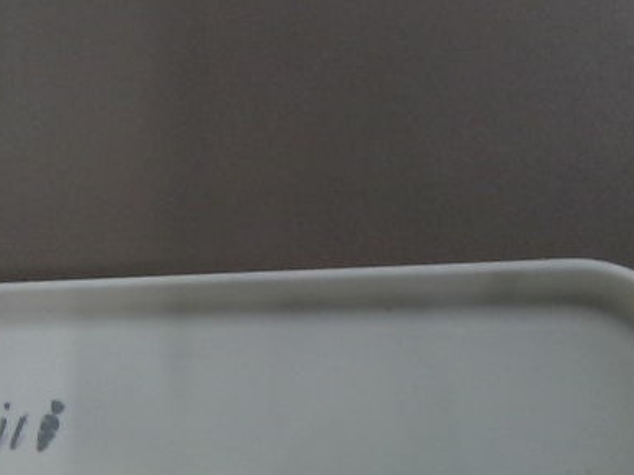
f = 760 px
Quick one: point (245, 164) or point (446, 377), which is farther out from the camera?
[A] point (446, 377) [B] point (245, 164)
[B]

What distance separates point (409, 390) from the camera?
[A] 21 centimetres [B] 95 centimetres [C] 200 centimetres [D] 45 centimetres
[A]

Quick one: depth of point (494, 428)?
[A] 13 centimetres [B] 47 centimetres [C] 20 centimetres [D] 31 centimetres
[C]

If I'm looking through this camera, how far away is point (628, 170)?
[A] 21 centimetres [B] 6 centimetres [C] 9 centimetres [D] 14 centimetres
[A]

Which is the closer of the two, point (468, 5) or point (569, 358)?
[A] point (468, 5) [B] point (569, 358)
[B]

